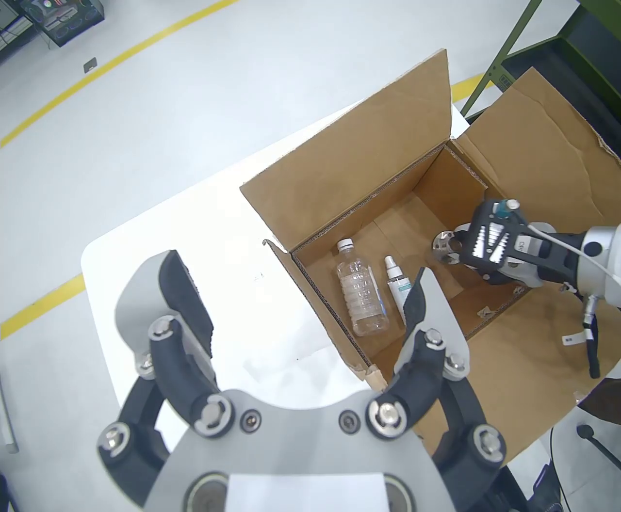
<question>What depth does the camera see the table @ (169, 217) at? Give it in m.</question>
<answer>0.550 m.</answer>
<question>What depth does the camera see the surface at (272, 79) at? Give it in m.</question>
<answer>1.345 m.</answer>
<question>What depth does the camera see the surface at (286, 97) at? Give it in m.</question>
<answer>1.313 m.</answer>
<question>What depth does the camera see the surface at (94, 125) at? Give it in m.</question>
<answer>1.428 m.</answer>
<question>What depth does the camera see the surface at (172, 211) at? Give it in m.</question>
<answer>0.551 m.</answer>
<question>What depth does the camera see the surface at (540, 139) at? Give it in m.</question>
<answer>0.273 m.</answer>
